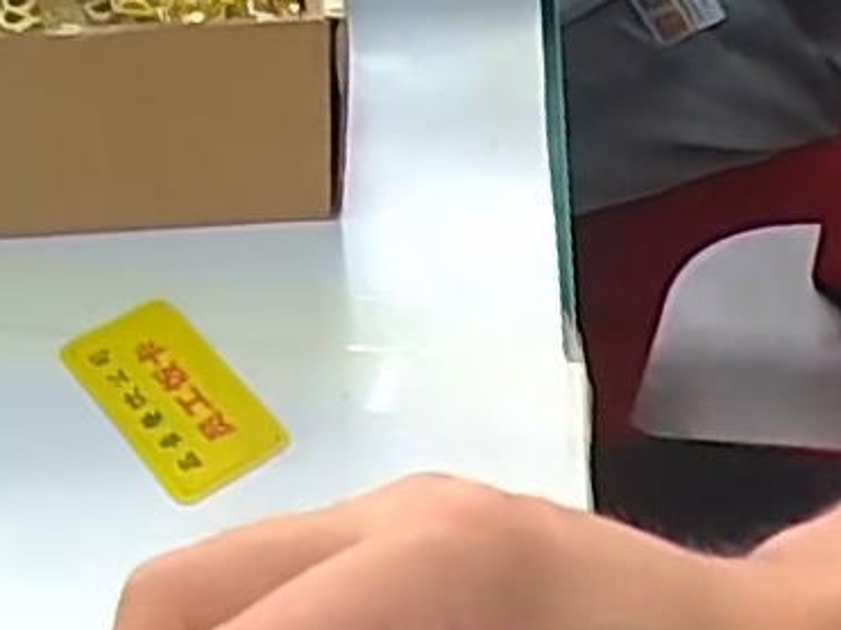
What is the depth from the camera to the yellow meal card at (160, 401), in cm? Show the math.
Opposite edges: (110, 318), (240, 478)
Actual span parallel to the image plane ≈ 5.6 cm
Span in the image = √((240 − 110)² + (478 − 318)²) = 206 px
Focal length ≈ 1340 px
Distance from the camera = focal length × actual span / span in the image = 1340 × 5.6 / 206 = 36.4 cm
